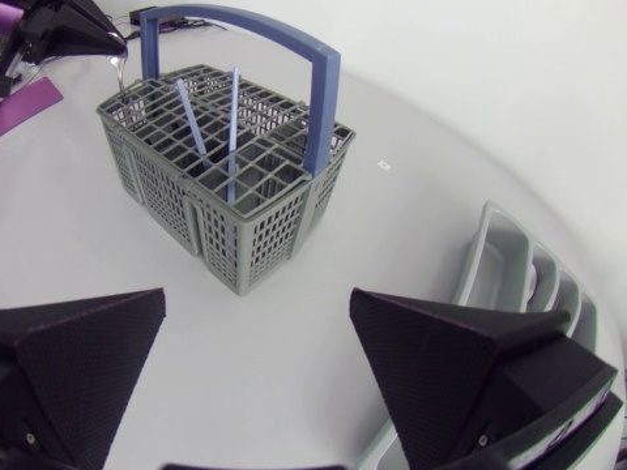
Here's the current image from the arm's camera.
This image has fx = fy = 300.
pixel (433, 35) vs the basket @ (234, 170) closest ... The basket @ (234, 170)
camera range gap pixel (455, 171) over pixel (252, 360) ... 24.3 centimetres
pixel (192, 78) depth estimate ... 27.1 centimetres
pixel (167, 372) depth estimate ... 21.1 centimetres
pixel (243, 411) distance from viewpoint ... 20.9 centimetres
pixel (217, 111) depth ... 23.3 centimetres
